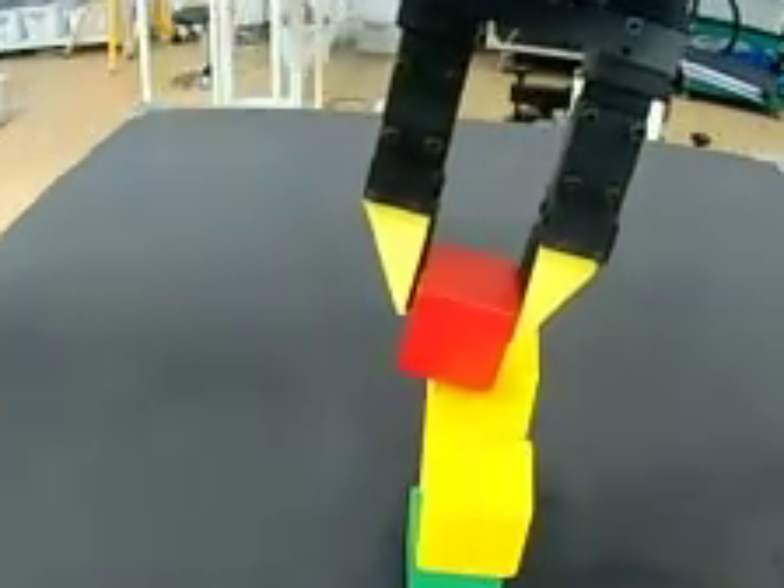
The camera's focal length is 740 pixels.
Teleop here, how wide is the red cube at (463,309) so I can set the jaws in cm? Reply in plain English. 3.2 cm wide.
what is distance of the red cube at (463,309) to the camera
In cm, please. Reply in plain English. I'd estimate 22.0 cm.
